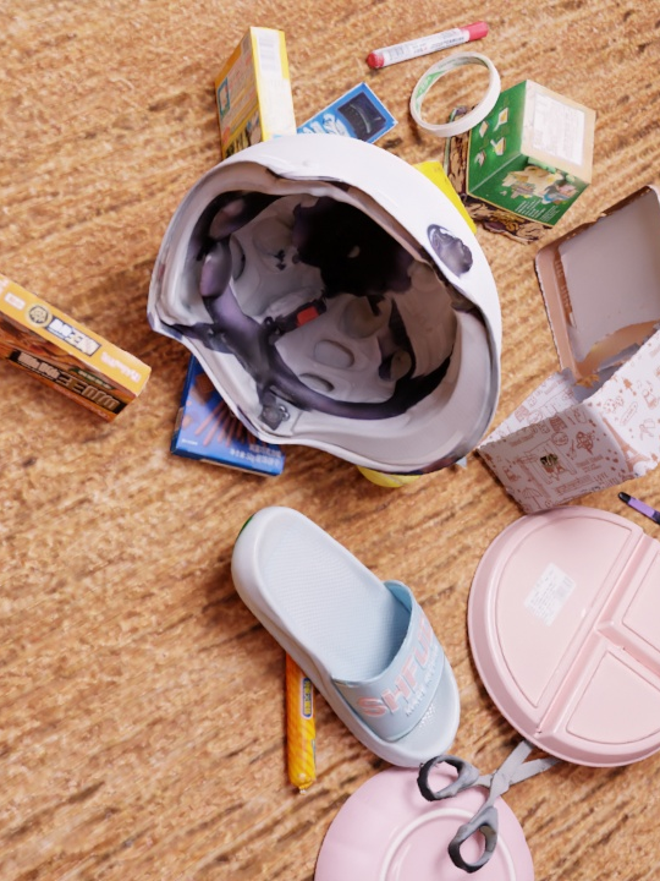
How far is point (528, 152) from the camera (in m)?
0.978
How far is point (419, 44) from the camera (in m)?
1.056
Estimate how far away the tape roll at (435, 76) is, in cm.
102.4
